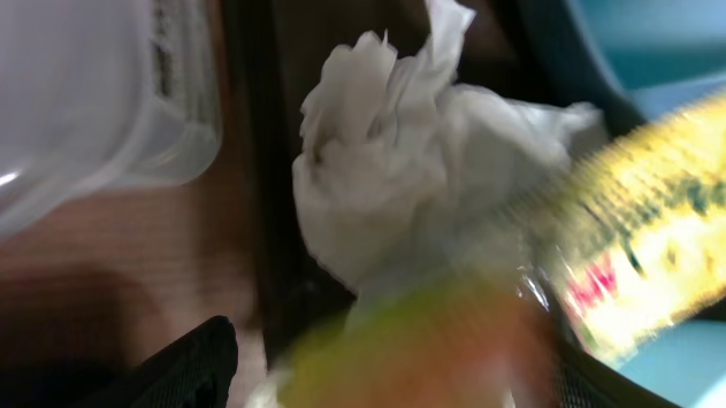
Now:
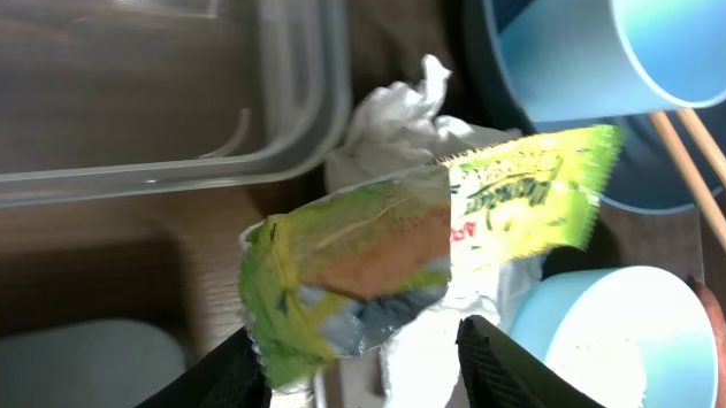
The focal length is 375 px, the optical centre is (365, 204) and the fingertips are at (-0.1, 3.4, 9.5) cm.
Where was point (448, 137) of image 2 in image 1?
[468, 126]
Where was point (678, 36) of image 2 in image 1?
out of view
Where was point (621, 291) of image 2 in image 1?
out of view
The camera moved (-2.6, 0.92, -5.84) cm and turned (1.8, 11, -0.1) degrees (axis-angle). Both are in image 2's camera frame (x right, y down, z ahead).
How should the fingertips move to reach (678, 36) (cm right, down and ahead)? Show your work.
Same point in image 1: out of view, so can't triangulate
Estimated depth ≈ 15.5 cm
Right of the camera ≈ 13.1 cm
Down from the camera ≈ -7.0 cm
From the fingertips = (right, down, depth) - fingertips = (13.1, -7.0, 15.5) - (-0.1, 3.4, 9.5) = (13.2, -10.4, 6.0) cm
Between the fingers? no
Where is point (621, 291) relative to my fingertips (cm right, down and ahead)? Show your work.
Same point in image 1: out of view, so can't triangulate
Estimated depth ≈ 20.1 cm
Right of the camera ≈ 13.9 cm
Down from the camera ≈ 4.7 cm
From the fingertips = (right, down, depth) - fingertips = (13.9, 4.7, 20.1) - (-0.1, 3.4, 9.5) = (14.0, 1.3, 10.6) cm
Between the fingers? no
